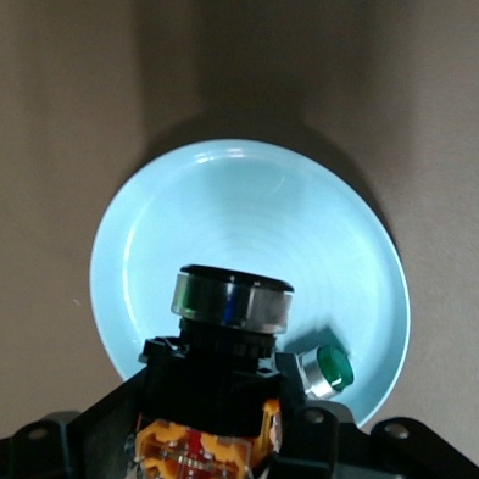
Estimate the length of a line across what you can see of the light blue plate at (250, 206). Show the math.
Actual size ≈ 17.8 cm
Opposite edges: (95, 241), (407, 303)
Size in the image = √((407 − 95)² + (303 − 241)²) = 318 px
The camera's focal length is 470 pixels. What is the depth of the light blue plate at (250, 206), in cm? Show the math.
Distance = focal length × actual size / size in the image = 470 × 17.8 / 318 = 26.3 cm
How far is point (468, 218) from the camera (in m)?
0.23
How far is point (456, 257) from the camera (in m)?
0.24
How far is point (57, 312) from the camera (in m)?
0.32
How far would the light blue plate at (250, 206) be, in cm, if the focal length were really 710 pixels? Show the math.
Distance = focal length × actual size / size in the image = 710 × 17.8 / 318 = 39.7 cm
